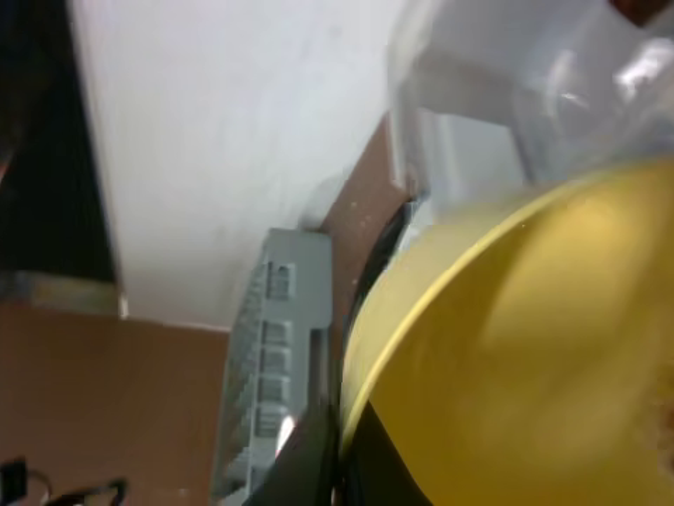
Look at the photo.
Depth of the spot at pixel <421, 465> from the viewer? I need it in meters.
About 0.126m.
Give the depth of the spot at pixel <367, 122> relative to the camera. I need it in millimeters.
623mm or so.
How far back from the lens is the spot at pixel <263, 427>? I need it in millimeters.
I'd estimate 564mm.
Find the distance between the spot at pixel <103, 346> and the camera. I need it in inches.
Estimated at 35.0in.
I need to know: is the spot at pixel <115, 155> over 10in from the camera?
Yes
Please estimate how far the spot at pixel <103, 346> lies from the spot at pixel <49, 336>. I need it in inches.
approx 3.7in
